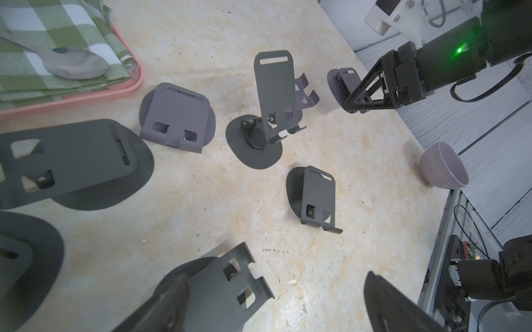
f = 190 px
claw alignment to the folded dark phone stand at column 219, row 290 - Left: 4.7 centimetres, then down: 7.0 centimetres.
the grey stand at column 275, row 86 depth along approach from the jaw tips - 15.1 centimetres.
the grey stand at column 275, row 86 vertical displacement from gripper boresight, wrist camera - Up: 7.9 centimetres.
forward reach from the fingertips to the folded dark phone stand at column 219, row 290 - 4.1 centimetres.
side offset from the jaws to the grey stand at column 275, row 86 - Right: 0.3 centimetres.
